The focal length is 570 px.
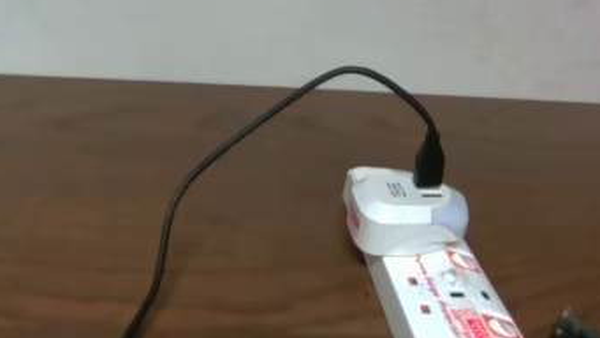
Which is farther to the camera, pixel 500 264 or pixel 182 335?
pixel 500 264

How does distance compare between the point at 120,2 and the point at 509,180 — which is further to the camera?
the point at 120,2

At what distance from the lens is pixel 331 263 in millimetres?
378

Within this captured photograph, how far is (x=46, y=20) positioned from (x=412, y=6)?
374 millimetres

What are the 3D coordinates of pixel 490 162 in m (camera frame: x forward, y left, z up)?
(0.532, -0.168, 0.005)

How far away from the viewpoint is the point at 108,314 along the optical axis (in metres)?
0.31

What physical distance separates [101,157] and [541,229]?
345mm

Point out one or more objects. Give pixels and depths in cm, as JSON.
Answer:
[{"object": "white adapter", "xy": [403, 208], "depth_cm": 34.7}]

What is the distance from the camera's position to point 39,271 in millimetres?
332

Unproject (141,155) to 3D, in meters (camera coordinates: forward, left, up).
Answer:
(0.463, 0.131, 0.011)

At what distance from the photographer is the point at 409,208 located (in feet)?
1.14

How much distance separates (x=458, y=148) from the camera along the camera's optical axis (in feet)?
1.79

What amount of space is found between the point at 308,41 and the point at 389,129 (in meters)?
0.13

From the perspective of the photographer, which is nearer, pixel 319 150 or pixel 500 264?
pixel 500 264

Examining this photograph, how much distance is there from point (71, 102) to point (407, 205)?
1.143 ft

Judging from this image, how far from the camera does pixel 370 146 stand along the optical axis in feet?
1.73

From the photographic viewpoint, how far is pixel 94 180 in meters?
0.42

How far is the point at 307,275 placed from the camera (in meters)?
0.36
